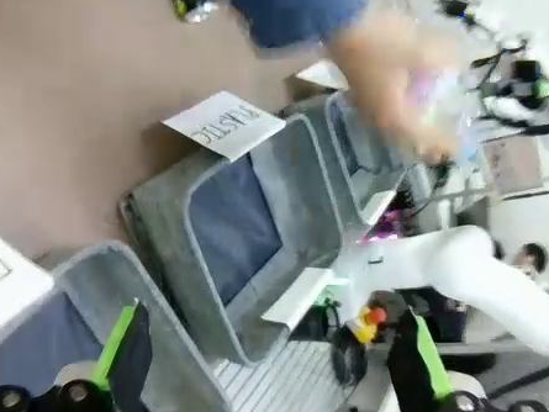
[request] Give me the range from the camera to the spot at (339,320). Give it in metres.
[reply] The depth is 1.014 metres.
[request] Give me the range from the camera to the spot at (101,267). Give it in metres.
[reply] The depth is 0.381 metres.
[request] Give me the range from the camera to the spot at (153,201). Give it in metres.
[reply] The depth is 0.432 metres.
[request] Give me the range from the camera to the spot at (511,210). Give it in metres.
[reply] The depth is 2.854 metres.
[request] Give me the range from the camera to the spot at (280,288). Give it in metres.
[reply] The depth is 0.613 metres.
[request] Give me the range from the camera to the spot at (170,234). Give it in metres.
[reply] The depth is 0.426 metres.
